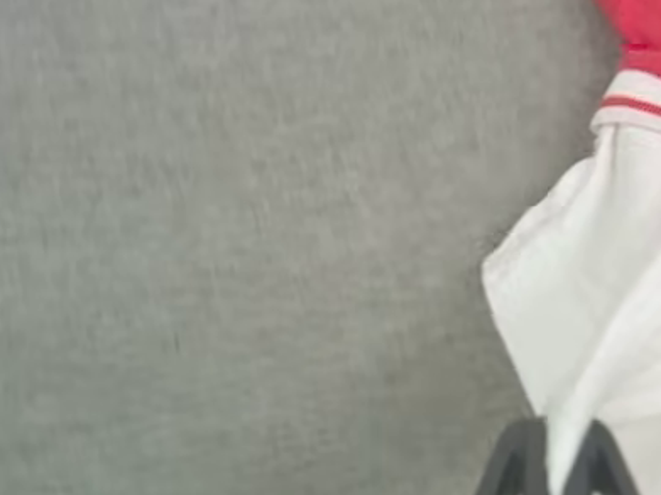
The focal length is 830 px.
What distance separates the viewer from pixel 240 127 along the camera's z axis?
0.765ft

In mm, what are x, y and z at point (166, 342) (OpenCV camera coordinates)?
(-37, 23, 210)

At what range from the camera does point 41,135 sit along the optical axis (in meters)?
0.241

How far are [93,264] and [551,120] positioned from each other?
11.9cm

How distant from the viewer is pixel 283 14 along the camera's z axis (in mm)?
249

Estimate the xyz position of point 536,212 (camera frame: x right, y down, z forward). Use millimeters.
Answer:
(50, -9, 202)

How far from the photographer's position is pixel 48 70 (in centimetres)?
25.1

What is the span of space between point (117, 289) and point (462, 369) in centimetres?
8.4

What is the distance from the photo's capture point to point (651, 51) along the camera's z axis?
211 mm

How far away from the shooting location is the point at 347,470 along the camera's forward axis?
0.192m

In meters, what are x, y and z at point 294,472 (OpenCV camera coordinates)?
(-0.008, 0.051, 0.194)

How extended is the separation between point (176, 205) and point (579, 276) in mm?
103

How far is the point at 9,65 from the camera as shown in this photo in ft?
0.833

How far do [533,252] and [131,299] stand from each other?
0.315ft

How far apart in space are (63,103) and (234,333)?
82mm

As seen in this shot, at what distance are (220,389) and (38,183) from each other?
73 mm

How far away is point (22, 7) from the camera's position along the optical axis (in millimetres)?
264

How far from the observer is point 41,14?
0.261 metres
